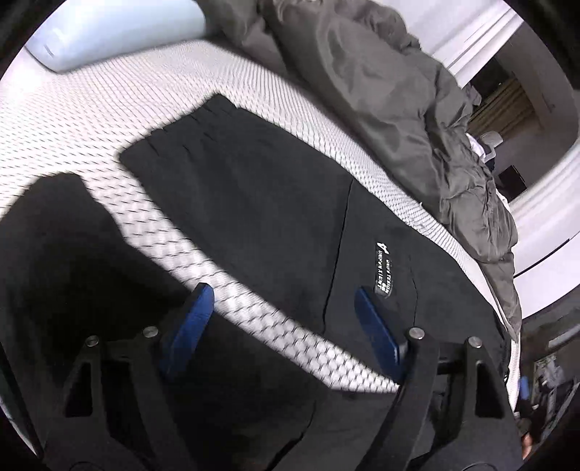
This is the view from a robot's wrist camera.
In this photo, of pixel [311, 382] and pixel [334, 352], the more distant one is pixel [334, 352].
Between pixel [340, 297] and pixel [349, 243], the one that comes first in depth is pixel [340, 297].
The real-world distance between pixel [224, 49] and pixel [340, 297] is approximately 53.5 cm.
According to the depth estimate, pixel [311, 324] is 15.2 cm from the camera.
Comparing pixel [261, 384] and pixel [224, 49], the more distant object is pixel [224, 49].
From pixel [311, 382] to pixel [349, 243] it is 13.6 cm.
